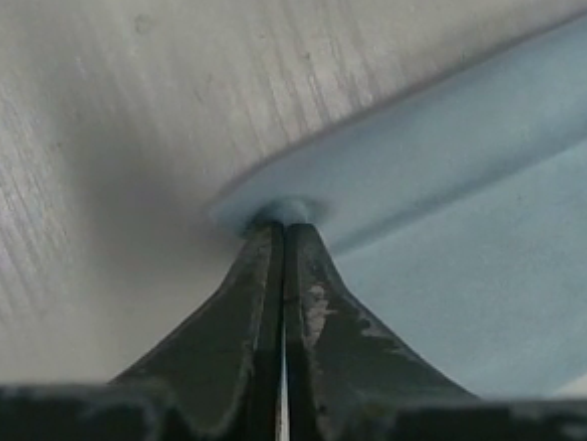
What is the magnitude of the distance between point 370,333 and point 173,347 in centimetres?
2.3

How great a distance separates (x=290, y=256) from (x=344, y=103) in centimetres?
3.8

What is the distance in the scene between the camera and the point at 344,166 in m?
0.151

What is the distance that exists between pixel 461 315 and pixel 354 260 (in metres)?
0.026

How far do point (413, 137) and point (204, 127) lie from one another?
41 millimetres

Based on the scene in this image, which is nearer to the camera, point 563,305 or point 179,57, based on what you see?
point 179,57

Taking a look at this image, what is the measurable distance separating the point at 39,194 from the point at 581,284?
0.112 m

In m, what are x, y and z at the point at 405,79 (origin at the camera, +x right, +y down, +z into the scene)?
(0.022, -0.028, 0.152)

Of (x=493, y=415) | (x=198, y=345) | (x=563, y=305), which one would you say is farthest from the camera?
(x=563, y=305)

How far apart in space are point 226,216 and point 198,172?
0.033 ft

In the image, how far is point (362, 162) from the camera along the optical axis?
0.497ft

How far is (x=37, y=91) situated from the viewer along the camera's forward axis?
13.7cm

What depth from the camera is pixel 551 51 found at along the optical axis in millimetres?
156

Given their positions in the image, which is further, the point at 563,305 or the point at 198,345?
the point at 563,305

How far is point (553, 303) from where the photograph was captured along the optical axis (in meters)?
0.168

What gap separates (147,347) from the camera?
0.152 metres

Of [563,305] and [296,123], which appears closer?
[296,123]

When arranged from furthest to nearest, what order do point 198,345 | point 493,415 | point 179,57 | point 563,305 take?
point 563,305
point 179,57
point 198,345
point 493,415

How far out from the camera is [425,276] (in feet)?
0.526

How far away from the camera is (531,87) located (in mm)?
156

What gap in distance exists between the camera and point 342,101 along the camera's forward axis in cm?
15.0

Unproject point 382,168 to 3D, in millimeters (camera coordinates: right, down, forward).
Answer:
(17, -10, 152)

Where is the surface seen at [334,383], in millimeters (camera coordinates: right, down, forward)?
(4, 16, 79)
